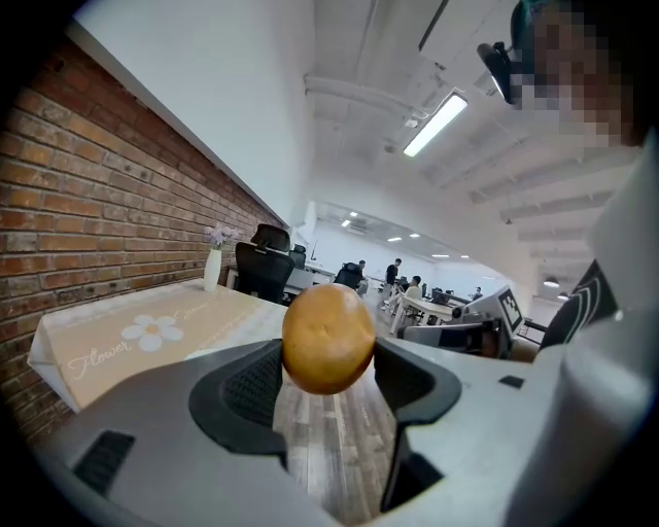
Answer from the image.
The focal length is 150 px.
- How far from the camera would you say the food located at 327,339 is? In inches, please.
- Maybe 3.1 inches.
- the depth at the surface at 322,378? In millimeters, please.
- Approximately 75 millimeters.
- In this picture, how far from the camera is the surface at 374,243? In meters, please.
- It's roughly 5.340 meters from the lens.
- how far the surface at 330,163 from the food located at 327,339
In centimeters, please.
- They're about 366.1 centimeters apart.
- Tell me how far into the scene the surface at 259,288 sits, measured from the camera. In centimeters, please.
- Somewhere near 125.6 centimeters.
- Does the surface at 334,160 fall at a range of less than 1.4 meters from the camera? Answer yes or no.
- No
